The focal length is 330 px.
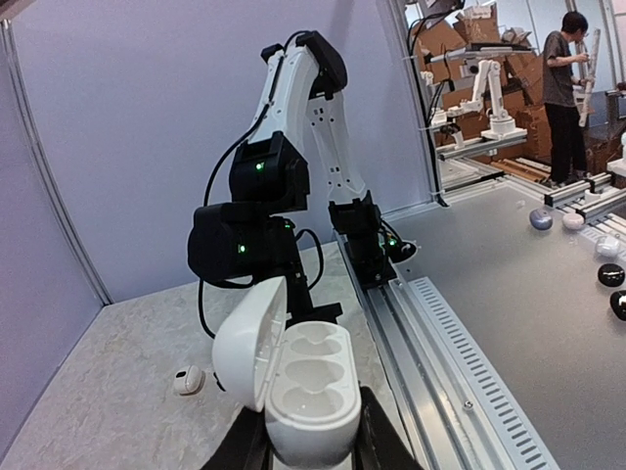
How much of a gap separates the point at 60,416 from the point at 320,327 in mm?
657

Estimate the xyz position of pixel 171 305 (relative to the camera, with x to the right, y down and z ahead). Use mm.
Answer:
(-332, 181, 737)

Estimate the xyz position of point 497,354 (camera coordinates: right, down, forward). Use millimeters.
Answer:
(239, 159, 360)

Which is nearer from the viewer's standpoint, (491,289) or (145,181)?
(491,289)

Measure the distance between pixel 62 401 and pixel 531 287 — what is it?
0.88m

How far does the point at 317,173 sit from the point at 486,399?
64.5 centimetres

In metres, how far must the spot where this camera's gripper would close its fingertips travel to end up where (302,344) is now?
0.02

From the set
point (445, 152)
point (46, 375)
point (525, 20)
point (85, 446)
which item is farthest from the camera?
point (525, 20)

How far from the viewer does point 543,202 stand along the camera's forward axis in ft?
2.19

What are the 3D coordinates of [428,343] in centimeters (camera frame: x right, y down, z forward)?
(16.4, 15.6, 42.3)

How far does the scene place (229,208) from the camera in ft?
0.94

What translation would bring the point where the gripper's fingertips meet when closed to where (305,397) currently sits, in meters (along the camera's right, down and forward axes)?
(-0.001, -0.012, -0.018)

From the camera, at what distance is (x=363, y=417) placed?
0.239 ft

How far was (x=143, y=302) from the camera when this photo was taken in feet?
2.61

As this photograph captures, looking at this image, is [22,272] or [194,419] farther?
[22,272]

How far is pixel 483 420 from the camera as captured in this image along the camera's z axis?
0.28 meters

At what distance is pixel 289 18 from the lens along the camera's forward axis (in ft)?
2.22

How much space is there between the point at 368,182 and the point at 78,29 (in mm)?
894

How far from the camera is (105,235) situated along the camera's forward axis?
2.737 ft

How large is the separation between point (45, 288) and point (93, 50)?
62.9cm

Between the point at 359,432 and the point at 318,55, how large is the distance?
0.47 metres

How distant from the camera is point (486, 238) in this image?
61.4 centimetres

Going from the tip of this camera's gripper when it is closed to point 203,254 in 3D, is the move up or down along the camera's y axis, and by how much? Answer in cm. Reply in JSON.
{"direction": "up", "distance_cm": 3.1}

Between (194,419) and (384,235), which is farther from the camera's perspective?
(384,235)

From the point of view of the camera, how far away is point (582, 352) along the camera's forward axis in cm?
30.0

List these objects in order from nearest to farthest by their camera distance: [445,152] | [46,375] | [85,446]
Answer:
[85,446], [46,375], [445,152]

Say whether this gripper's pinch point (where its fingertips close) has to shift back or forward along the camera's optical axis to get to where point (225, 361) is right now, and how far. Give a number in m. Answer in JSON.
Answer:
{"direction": "back", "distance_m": 0.022}
